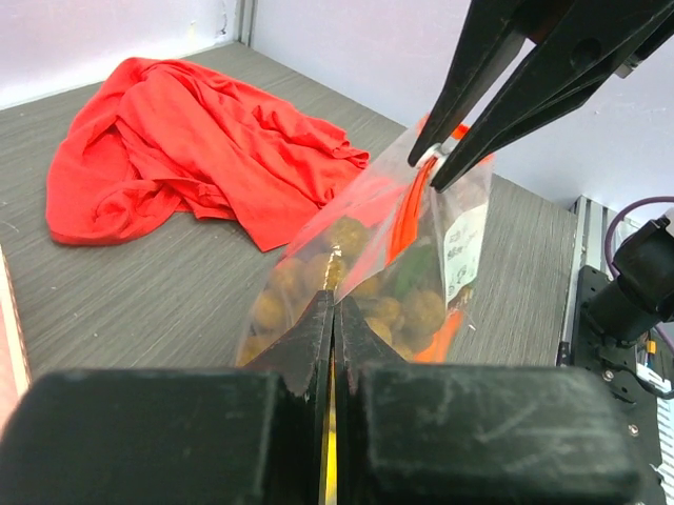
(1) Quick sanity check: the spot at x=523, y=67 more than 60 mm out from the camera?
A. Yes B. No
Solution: A
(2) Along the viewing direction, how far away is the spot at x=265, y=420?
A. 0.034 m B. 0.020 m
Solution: A
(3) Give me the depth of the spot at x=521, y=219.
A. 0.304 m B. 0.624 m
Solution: B
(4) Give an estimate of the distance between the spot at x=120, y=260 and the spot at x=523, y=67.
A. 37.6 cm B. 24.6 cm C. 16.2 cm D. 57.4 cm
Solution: A
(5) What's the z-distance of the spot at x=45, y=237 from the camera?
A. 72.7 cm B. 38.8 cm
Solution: B
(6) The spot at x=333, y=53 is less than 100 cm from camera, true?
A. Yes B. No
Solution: A
